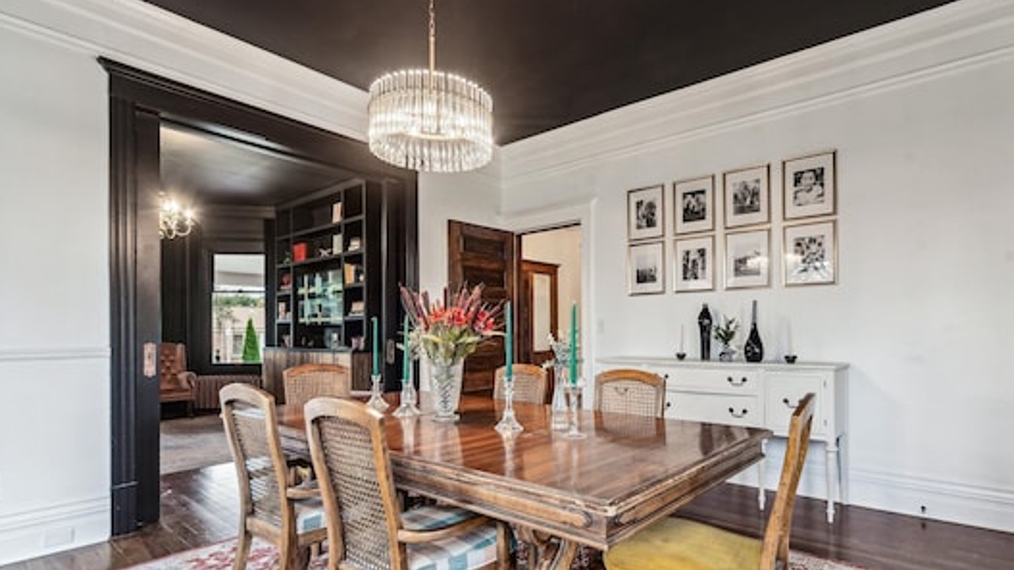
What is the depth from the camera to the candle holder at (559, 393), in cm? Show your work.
Edges: (559, 364), (559, 431)
Actual span across the view ~ 25.5 cm
Apparent span = 431 - 364 = 67 px
Focal length ~ 550 px
Distance = focal length * actual span / apparent span = 550 * 25.5 / 67 = 209.3 cm
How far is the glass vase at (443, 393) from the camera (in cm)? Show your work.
Edges: (443, 359), (444, 421)
Actual span across the view ~ 26.4 cm
Apparent span = sqrt((444 - 443)**2 + (421 - 359)**2) = 62 px
Distance = focal length * actual span / apparent span = 550 * 26.4 / 62 = 234.2 cm
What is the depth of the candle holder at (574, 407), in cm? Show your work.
Edges: (577, 385), (575, 439)
Actual span across the view ~ 19.5 cm
Apparent span = sqrt((577 - 575)**2 + (439 - 385)**2) = 54 px
Distance = focal length * actual span / apparent span = 550 * 19.5 / 54 = 198.6 cm
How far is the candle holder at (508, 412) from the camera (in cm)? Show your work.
Edges: (502, 378), (514, 436)
Actual span across the view ~ 22.2 cm
Apparent span = sqrt((514 - 502)**2 + (436 - 378)**2) = 59 px
Distance = focal length * actual span / apparent span = 550 * 22.2 / 59 = 206.9 cm
